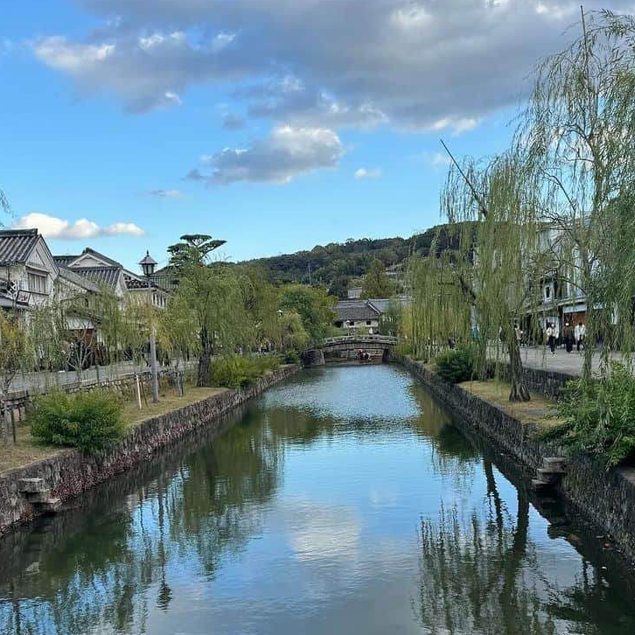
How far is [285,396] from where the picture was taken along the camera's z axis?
3537 cm

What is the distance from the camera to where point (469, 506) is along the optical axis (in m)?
12.8

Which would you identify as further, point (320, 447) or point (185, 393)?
point (185, 393)

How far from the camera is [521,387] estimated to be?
19.5 metres

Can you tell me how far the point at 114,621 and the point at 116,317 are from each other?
13.4 m

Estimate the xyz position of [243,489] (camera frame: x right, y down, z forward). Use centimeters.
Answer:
(-139, 325, 1501)

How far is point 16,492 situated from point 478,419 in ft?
43.5

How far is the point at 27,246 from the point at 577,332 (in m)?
22.9

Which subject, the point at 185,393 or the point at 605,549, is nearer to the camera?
the point at 605,549

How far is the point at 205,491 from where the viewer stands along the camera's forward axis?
15008 mm

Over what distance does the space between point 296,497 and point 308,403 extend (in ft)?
56.8

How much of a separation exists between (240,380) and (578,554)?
22.5 meters

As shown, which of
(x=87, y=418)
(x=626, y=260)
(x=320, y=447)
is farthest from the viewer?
(x=320, y=447)

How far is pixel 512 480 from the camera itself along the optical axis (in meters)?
14.8

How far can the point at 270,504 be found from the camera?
13507 mm

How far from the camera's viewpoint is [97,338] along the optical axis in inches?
857

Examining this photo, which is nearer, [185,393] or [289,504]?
[289,504]

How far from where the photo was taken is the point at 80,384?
1884 centimetres

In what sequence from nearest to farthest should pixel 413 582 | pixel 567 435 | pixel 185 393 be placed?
1. pixel 413 582
2. pixel 567 435
3. pixel 185 393

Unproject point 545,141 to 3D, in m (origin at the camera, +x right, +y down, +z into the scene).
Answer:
(3.77, -2.91, 13.46)

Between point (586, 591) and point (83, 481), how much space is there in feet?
30.2

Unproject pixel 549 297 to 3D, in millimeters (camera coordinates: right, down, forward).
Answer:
(5097, -423, 17675)

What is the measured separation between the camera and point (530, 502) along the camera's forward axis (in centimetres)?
1288
